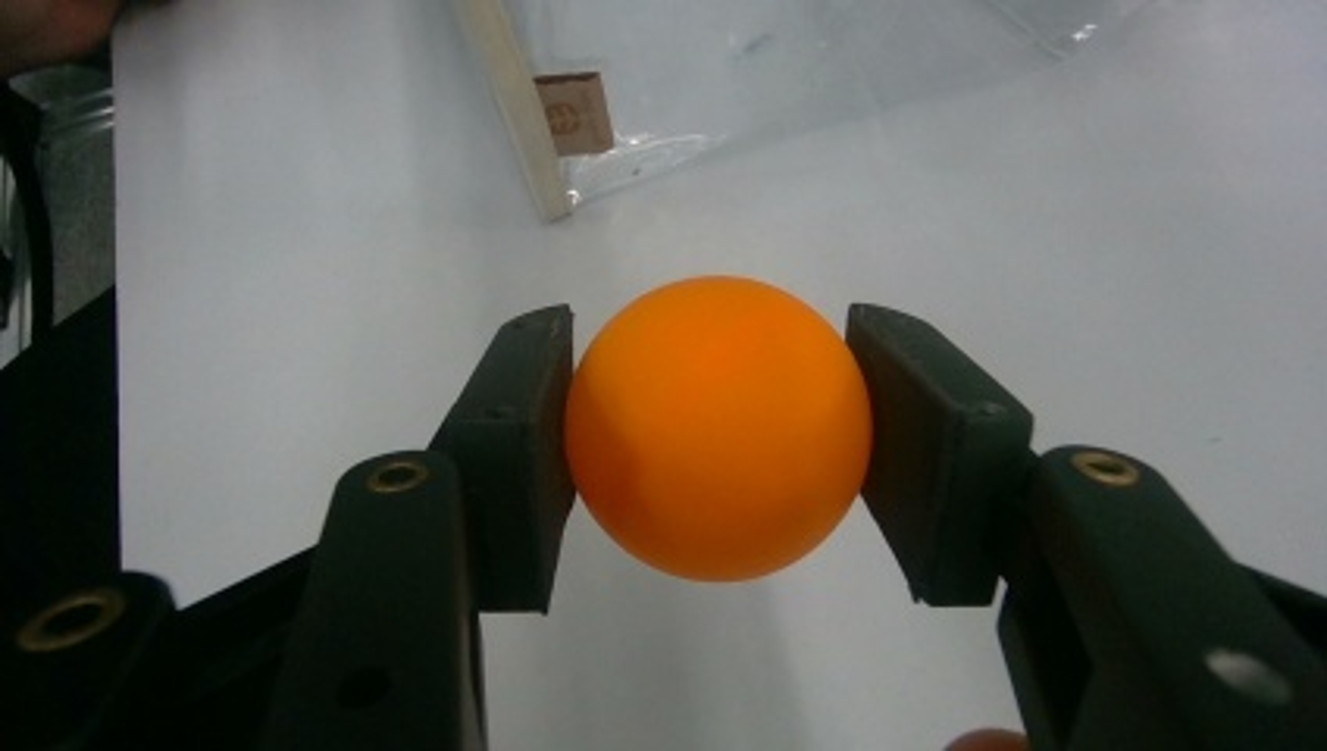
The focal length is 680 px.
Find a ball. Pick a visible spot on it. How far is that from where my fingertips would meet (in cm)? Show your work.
Where the fingertips would meet: pixel (716, 414), depth ≈ 11.2 cm
Ball: pixel (718, 452), depth ≈ 8.5 cm
Forward = object depth - fingertip depth = 8.5 - 11.2 = -2.7 cm
Right of the fingertips ≈ -0.2 cm
Down from the fingertips ≈ 0.3 cm
Distance = sqrt(forward^2 + right^2 + down^2) = sqrt((-2.7)^2 + (-0.2)^2 + 0.3^2) = 2.7 cm
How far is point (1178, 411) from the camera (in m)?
0.190
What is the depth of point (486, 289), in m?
0.230
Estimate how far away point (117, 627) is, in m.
0.056
